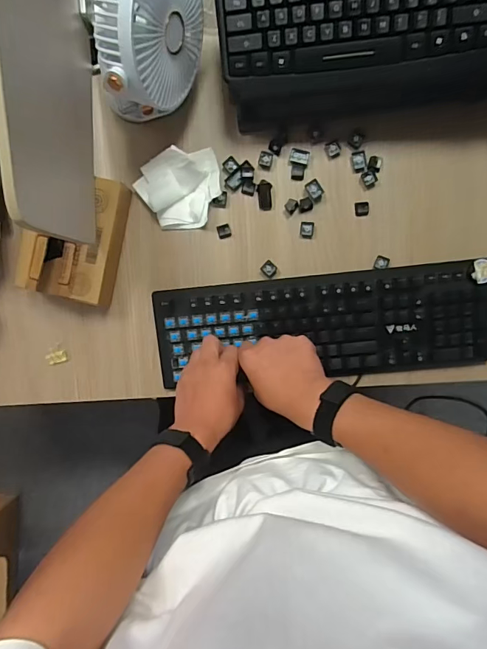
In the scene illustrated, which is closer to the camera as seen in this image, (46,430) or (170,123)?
(170,123)

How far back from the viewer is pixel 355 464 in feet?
1.50

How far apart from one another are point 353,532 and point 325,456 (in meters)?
0.16

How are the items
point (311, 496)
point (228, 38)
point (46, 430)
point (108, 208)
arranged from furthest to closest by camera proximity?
point (46, 430) > point (108, 208) > point (228, 38) > point (311, 496)

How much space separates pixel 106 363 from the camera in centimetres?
61.7

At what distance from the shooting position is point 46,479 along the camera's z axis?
1.36m

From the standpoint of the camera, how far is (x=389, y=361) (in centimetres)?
57.4

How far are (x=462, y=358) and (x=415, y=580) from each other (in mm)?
388

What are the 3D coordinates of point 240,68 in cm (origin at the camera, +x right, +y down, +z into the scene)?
(-0.3, -28.9, 48.0)

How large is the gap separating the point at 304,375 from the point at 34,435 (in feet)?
3.87

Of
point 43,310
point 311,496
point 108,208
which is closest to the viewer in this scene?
point 311,496

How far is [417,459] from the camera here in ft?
1.24

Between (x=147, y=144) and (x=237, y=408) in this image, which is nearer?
(x=237, y=408)

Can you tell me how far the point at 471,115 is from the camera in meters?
0.54

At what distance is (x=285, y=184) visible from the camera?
0.59m

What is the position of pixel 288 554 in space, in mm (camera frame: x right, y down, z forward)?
(31, 159, 293)

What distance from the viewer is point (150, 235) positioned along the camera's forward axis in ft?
1.96

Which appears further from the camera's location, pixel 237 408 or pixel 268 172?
pixel 268 172

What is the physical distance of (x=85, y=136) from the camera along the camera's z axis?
540mm

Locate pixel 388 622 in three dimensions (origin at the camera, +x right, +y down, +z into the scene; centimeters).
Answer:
(8.3, 17.1, 24.4)

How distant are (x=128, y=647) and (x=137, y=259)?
44.0 centimetres

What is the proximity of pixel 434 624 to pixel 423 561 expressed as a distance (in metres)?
0.05

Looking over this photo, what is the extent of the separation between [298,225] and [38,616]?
49.9 cm
